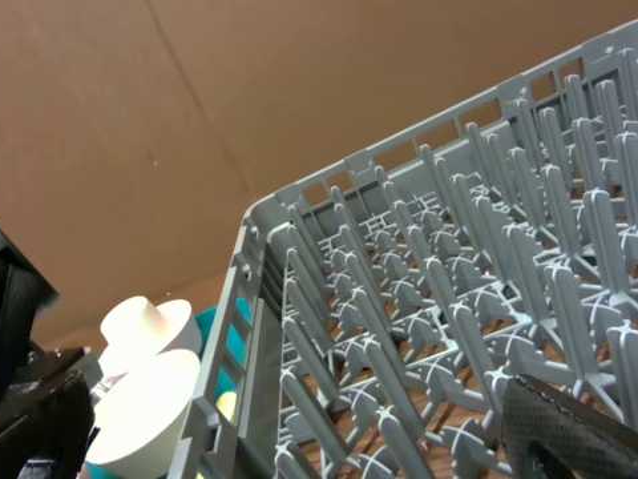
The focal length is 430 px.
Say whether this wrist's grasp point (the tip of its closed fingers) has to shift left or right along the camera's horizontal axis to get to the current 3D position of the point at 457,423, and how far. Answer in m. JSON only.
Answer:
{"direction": "right", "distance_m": 0.095}

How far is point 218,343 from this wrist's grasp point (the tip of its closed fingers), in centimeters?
22.3

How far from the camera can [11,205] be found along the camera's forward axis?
25.33 inches

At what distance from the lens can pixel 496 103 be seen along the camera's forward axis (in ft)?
1.686

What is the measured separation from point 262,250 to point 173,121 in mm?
227

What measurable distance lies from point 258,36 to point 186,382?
0.404m

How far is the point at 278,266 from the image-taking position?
20.93 inches

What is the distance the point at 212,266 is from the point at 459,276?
430mm

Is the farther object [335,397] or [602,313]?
[335,397]

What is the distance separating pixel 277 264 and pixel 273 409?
0.730 feet

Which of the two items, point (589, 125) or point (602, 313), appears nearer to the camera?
point (602, 313)

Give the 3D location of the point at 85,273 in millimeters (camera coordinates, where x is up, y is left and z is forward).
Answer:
(-57, 395, 706)

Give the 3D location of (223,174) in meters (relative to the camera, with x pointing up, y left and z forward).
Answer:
(0.092, 0.137, 0.612)

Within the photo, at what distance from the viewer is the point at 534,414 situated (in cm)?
8.5

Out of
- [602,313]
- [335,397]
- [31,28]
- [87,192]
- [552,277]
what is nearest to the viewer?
[552,277]

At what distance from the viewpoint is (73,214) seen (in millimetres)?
650

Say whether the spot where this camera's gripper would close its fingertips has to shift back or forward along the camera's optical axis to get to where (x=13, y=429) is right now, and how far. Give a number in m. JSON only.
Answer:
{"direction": "back", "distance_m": 0.027}

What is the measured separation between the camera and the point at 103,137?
1.924ft

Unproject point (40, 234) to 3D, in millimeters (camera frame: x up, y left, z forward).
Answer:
(7, 451, 670)

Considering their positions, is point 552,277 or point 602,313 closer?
point 552,277

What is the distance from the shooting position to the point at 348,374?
35.1 cm

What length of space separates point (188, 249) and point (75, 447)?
2.006 ft

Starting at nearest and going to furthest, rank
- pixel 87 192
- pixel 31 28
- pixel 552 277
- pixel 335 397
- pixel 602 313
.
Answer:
pixel 552 277
pixel 602 313
pixel 335 397
pixel 31 28
pixel 87 192

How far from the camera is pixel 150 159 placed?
0.601 metres

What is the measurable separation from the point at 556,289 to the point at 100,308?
0.728 meters

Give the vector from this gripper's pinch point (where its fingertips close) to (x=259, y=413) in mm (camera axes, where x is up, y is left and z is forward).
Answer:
(-94, 38, 221)

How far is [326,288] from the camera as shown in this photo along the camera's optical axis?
0.478 meters
